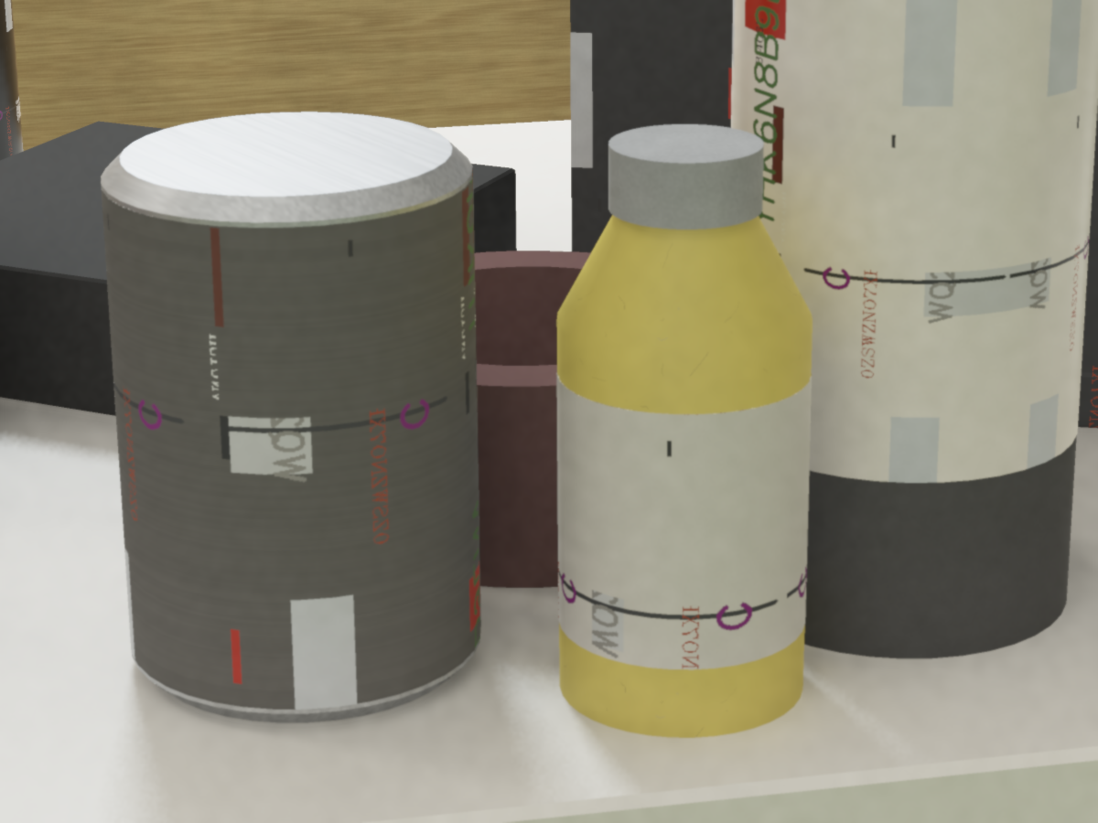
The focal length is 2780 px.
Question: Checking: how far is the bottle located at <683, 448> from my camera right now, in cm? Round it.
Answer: I'd say 53 centimetres.

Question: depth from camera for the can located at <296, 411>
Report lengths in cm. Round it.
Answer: Roughly 53 centimetres from the viewpoint.

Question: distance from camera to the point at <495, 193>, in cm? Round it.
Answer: Somewhere near 81 centimetres.

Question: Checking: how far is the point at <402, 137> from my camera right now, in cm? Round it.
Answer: About 56 centimetres.

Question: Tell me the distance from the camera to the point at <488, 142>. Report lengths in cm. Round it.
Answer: It's about 100 centimetres away.

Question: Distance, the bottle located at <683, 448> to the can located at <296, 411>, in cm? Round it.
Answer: Somewhere around 7 centimetres.

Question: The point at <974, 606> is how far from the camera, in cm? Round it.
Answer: 59 centimetres, roughly.

